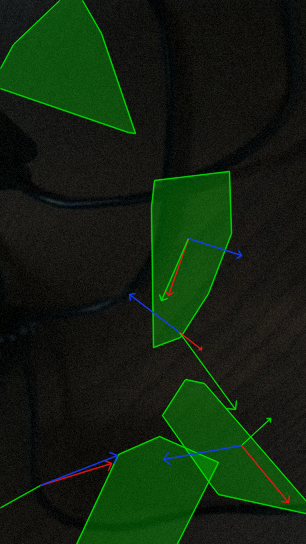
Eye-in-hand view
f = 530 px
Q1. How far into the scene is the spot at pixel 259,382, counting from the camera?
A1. 25.2 cm or so.

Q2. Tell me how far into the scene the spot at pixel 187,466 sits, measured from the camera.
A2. Roughly 29.0 cm.

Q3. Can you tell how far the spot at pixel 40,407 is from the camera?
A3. About 28.2 cm from the camera.

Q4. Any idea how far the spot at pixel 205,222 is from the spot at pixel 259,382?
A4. My estimate is 8.8 cm.

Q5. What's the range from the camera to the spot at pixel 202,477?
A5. Roughly 29.3 cm from the viewpoint.

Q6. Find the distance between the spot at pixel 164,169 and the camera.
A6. Roughly 20.3 cm.

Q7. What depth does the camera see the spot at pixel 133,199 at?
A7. About 21.1 cm.

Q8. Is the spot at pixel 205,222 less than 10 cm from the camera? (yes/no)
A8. no

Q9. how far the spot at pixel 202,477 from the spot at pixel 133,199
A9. 16.6 cm

